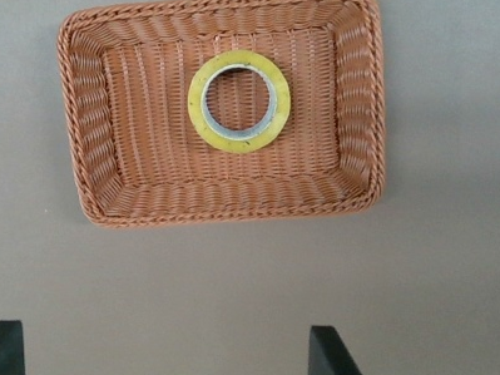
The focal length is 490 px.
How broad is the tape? 0.111 meters
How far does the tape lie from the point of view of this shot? 0.548 meters
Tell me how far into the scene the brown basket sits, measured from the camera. 0.581 meters
